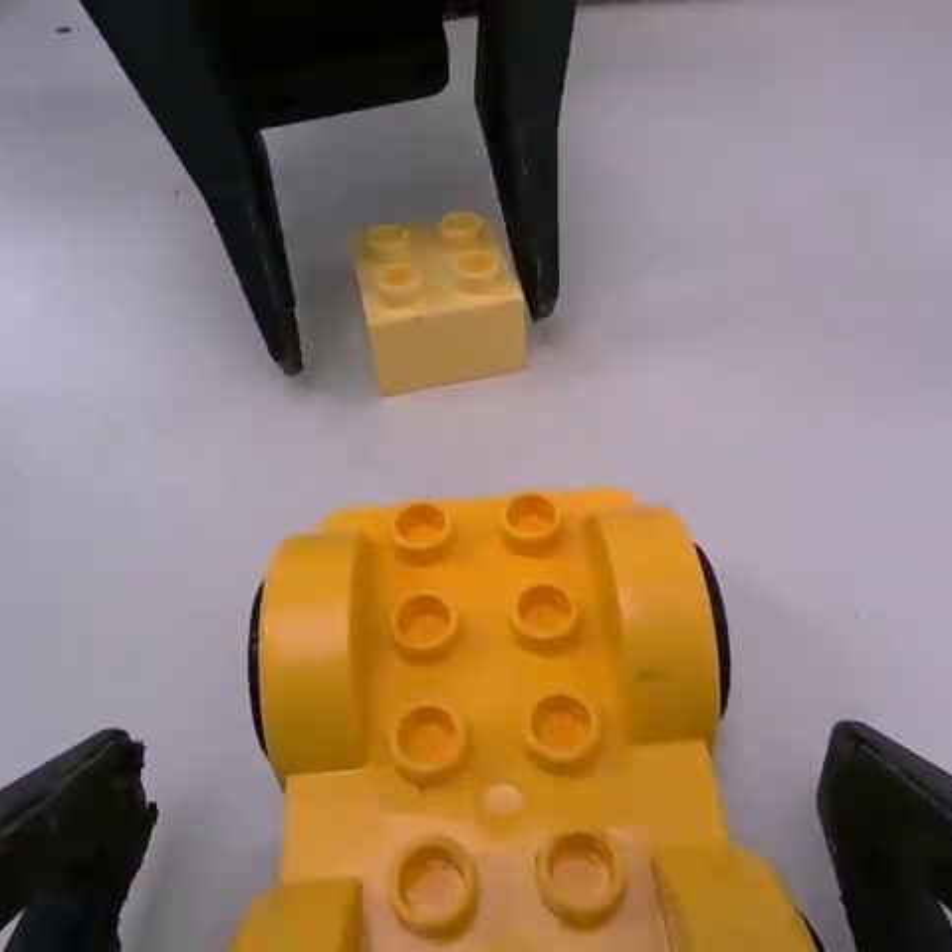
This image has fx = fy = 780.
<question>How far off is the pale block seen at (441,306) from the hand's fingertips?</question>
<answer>9.3 cm</answer>
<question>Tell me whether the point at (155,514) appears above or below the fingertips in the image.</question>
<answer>above</answer>
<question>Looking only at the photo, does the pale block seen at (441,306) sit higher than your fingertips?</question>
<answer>yes</answer>
